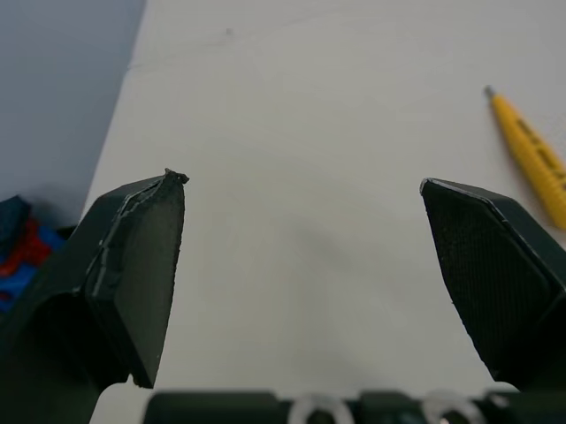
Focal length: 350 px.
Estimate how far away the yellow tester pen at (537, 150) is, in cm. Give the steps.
Physical size ≈ 2.0 cm
Edge pixels: (518, 162), (548, 144)
Size in the image = √((548 − 518)² + (162 − 144)²) = 35 px
Depth = focal length × physical size ÷ size in the image = 350 × 2.0 ÷ 35 = 20.0 cm
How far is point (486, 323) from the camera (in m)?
0.07
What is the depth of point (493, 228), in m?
0.07
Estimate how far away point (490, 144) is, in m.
0.23
